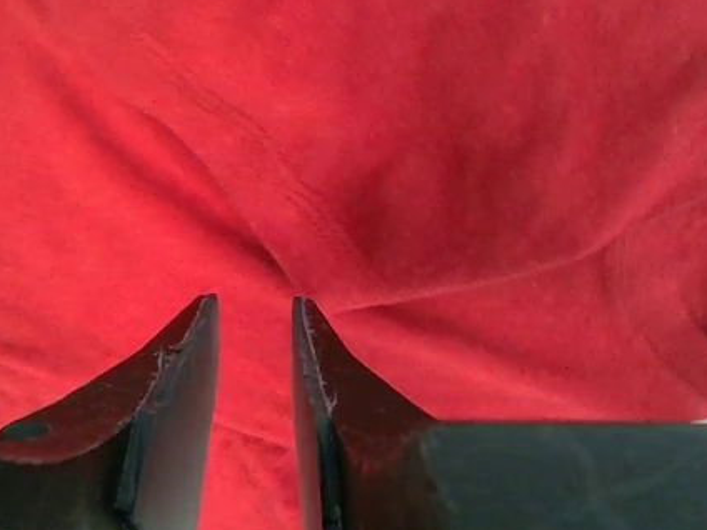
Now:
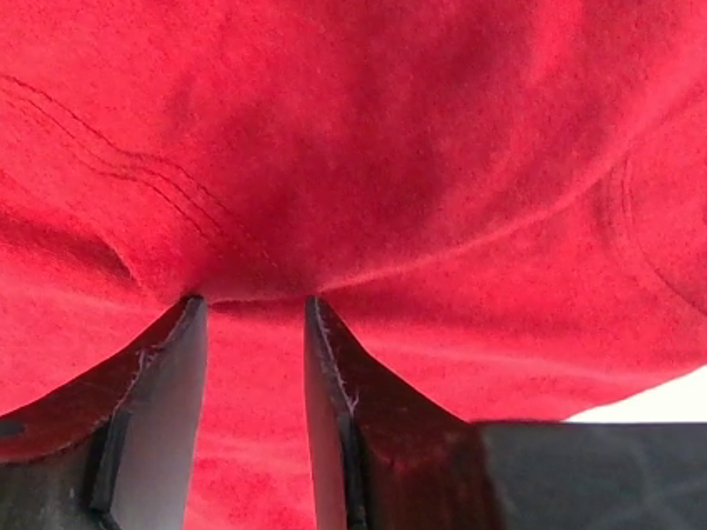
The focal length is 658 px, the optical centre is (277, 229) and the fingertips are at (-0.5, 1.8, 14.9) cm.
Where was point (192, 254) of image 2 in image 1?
[315, 257]
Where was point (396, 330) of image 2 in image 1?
[446, 349]
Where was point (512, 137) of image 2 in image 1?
[546, 207]
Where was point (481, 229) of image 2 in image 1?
[521, 266]
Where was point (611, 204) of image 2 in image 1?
[612, 274]
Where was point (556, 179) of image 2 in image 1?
[575, 241]
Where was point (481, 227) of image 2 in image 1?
[521, 265]
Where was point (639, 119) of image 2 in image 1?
[635, 208]
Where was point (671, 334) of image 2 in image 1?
[654, 391]
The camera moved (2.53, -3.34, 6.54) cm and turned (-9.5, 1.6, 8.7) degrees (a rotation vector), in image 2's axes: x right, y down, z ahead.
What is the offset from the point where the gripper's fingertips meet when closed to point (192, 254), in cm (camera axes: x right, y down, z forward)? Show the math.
In image 1: (315, 257)
Lens distortion: small
Corrected for the turn = (315, 257) rotated by (9.5, -1.6, -8.7) degrees = (292, 143)
Shift in y = 143 - 254 = -111 px
Pixels from centre = 143 - 229 = -86 px
Depth = (focal length * move down - pixels from centre * move ahead) / shift = (658 * (-3.34) - (-86) * 6.54) / (-111) = (-2197.72 - (-562.44)) / (-111) = -1635.28 / (-111) = 14.7 cm
Right of the camera = (x - centre x) * depth / focal length = (192 - 277) * 14.7 / 658 = -1.9 cm
Down from the camera = (y - centre y) * depth / focal length = (254 - 229) * 14.7 / 658 = 0.6 cm
From the fingertips = (right, down, depth) - fingertips = (-1.9, 0.6, 14.7) - (-0.5, 1.8, 14.9) = (-1.4, -1.2, -0.2) cm
Would closing now pinch that exact spot? maybe
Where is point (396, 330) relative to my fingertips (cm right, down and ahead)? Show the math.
In image 1: (446, 349)
Lens distortion: small
Corrected for the turn = (446, 349) rotated by (9.5, -1.6, -8.7) degrees = (432, 214)
Shift in y = 214 - 330 = -116 px
Pixels from centre = 214 - 229 = -15 px
Depth = (focal length * move down - pixels from centre * move ahead) / shift = (658 * (-3.34) - (-15) * 6.54) / (-116) = (-2197.72 - (-98.1)) / (-116) = -2099.62 / (-116) = 18.1 cm
Right of the camera = (x - centre x) * depth / focal length = (396 - 277) * 18.1 / 658 = 3.3 cm
Down from the camera = (y - centre y) * depth / focal length = (330 - 229) * 18.1 / 658 = 2.8 cm
From the fingertips = (right, down, depth) - fingertips = (3.3, 2.8, 18.1) - (-0.5, 1.8, 14.9) = (3.8, 1.0, 3.2) cm
Would closing now pinch that exact spot? no
